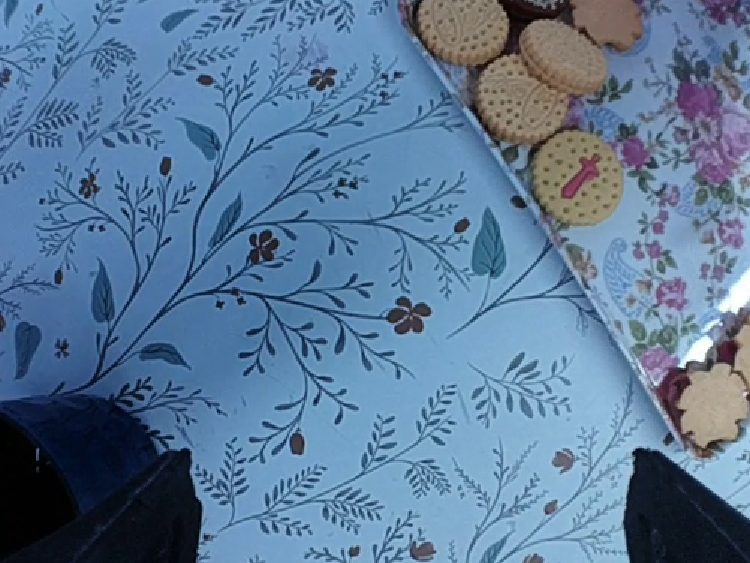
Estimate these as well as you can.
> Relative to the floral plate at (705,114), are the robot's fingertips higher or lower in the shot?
Lower.
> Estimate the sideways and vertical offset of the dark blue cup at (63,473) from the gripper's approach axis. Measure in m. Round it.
0.12 m to the left, then 0.05 m down.
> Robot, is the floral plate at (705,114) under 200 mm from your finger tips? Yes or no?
No.
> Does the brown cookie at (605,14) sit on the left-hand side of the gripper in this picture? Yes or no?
No.
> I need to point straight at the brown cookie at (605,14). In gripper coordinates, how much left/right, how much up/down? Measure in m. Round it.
0.11 m to the right, then 0.09 m up.
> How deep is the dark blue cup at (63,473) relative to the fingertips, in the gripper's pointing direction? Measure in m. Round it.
0.02 m.
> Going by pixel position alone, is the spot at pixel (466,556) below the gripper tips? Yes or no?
Yes.
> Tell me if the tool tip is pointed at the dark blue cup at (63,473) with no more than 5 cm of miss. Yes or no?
No.
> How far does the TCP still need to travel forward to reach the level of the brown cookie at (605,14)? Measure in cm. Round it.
21 cm.
